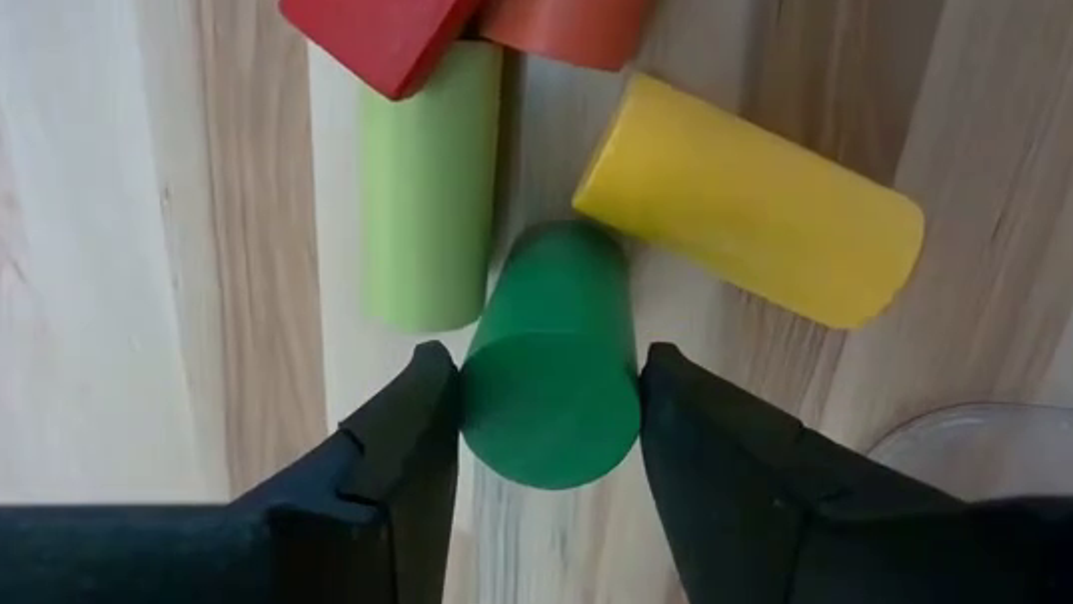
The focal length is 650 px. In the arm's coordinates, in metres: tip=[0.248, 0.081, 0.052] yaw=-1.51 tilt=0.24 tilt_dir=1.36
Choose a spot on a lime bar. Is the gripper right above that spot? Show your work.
Lime bar: at (426, 181)
Going straight down, the gripper lands at: (545, 379)
Gap right in the image ≈ -0.027 m
Gap up in the image ≈ 0.030 m
Image right, in the arm's axes = (cos(yaw), sin(yaw)) = (cos(-1.51), sin(-1.51)) = (0.061, -0.998)
Image up, in the arm's axes = (-sin(yaw), cos(yaw)) = (0.998, 0.061)
Move = gap right × image right + gap up × image up = -0.027 × (0.061, -0.998) + 0.030 × (0.998, 0.061) = (0.028, 0.029) m
Target = tip + move = (0.248, 0.081) + (0.028, 0.029) = (0.276, 0.110) m
Distance to move = √(0.028² + 0.029²) = 0.040 m
Lined up (within 0.02 m)? 0.040 ≥ 0.02, so no
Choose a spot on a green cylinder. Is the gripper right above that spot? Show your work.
Green cylinder: at (552, 381)
Going straight down, the gripper lands at: (545, 379)
Gap right in the image ≈ 0.002 m
Gap up in the image ≈ 0.004 m
Image right, in the arm's axes = (cos(yaw), sin(yaw)) = (cos(-1.51), sin(-1.51)) = (0.061, -0.998)
Image up, in the arm's axes = (-sin(yaw), cos(yaw)) = (0.998, 0.061)
Move = gap right × image right + gap up × image up = 0.002 × (0.061, -0.998) + 0.004 × (0.998, 0.061) = (0.004, -0.002) m
Target = tip + move = (0.248, 0.081) + (0.004, -0.002) = (0.252, 0.079) m
Distance to move = √(0.004² + (-0.002)²) = 0.004 m
Lined up (within 0.02 m)? 0.004 < 0.02, so yes
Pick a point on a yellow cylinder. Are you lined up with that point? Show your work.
Yellow cylinder: at (750, 201)
Going straight down, the gripper lands at: (545, 379)
Gap right in the image ≈ 0.033 m
Gap up in the image ≈ 0.027 m
Image right, in the arm's axes = (cos(yaw), sin(yaw)) = (cos(-1.51), sin(-1.51)) = (0.061, -0.998)
Image up, in the arm's axes = (-sin(yaw), cos(yaw)) = (0.998, 0.061)
Move = gap right × image right + gap up × image up = 0.033 × (0.061, -0.998) + 0.027 × (0.998, 0.061) = (0.029, -0.031) m
Target = tip + move = (0.248, 0.081) + (0.029, -0.031) = (0.277, 0.050) m
Distance to move = √(0.029² + (-0.031)²) = 0.042 m
Lined up (within 0.02 m)? 0.042 ≥ 0.02, so no
